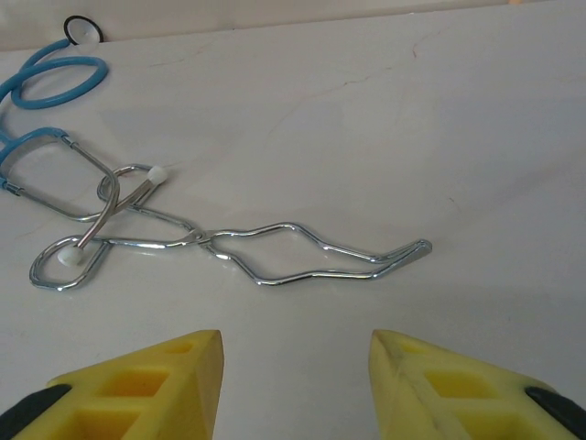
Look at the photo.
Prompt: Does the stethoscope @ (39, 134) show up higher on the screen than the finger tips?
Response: yes

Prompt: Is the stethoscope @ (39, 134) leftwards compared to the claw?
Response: yes

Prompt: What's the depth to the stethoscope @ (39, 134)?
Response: 311 millimetres

